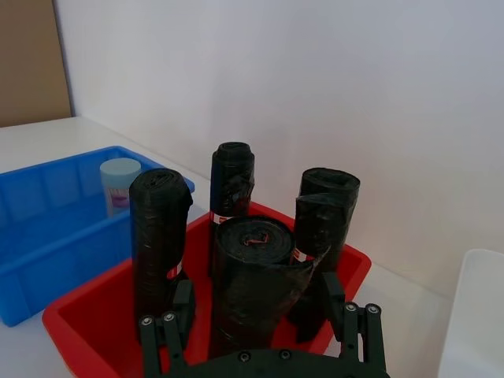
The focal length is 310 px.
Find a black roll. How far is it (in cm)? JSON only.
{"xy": [257, 285], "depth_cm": 16.1}
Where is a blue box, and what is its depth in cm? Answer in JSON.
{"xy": [75, 235], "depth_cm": 29.3}
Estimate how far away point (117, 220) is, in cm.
32.3
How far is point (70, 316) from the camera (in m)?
0.23
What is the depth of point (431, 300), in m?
0.37
